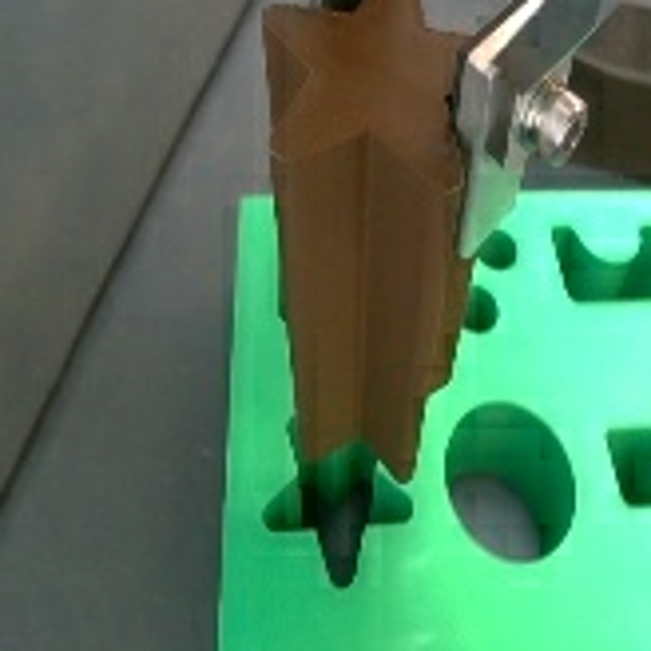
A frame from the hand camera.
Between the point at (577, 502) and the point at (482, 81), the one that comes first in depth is the point at (482, 81).
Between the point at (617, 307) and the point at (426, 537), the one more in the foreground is the point at (426, 537).
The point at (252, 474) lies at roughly 24.7 cm from the camera.
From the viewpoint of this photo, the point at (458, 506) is 28.7 cm away.
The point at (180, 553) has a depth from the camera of 28.5 cm.
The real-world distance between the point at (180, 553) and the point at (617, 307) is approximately 21.8 cm.
